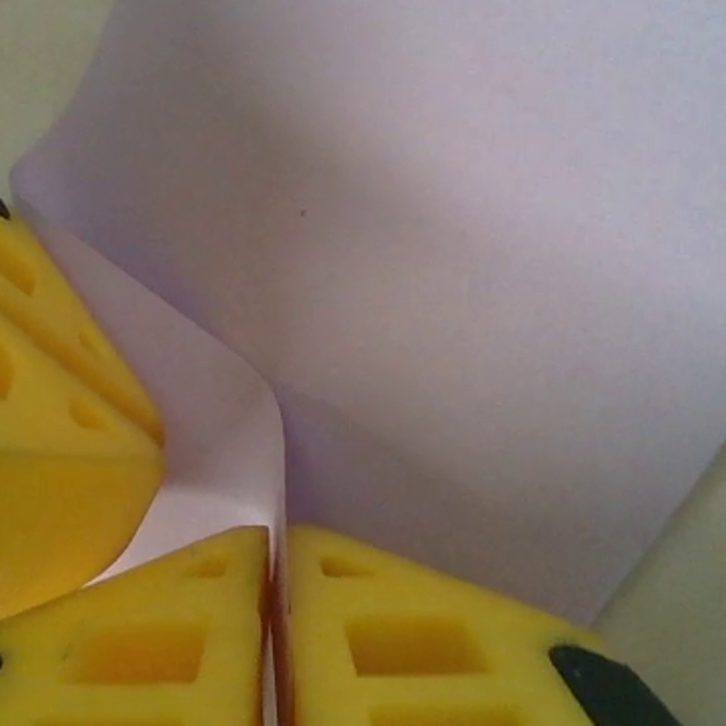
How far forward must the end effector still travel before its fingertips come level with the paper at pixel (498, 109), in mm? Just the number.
18
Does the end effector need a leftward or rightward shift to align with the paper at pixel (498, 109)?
right
